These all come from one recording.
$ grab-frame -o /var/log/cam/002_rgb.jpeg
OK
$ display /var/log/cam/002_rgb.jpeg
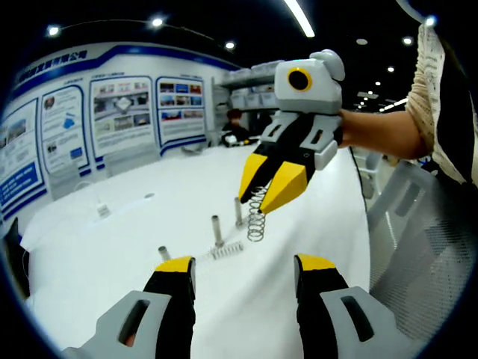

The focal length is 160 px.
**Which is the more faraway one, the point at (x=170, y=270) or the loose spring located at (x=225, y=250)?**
loose spring located at (x=225, y=250)

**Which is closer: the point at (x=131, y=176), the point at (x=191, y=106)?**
point at (x=131, y=176)

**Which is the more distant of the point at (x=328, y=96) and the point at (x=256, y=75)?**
point at (x=256, y=75)

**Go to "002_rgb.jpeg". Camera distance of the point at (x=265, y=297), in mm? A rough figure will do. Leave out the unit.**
158

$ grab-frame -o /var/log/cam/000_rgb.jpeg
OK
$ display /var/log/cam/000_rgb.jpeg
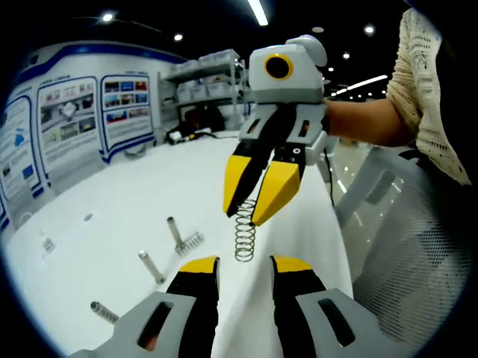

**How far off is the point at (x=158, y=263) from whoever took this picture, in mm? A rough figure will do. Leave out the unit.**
196

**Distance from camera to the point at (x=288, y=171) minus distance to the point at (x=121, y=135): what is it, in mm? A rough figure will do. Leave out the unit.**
-1588

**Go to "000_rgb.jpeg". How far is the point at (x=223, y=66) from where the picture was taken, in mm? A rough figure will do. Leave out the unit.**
1990

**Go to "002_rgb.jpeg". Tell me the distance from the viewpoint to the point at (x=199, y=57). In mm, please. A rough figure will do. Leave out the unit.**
2160

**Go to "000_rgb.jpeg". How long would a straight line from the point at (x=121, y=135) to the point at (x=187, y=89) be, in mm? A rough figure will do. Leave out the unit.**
1354

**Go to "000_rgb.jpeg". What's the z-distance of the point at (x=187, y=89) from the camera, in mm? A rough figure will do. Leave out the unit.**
2259

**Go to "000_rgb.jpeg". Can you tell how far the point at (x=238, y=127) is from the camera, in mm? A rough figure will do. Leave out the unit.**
2310

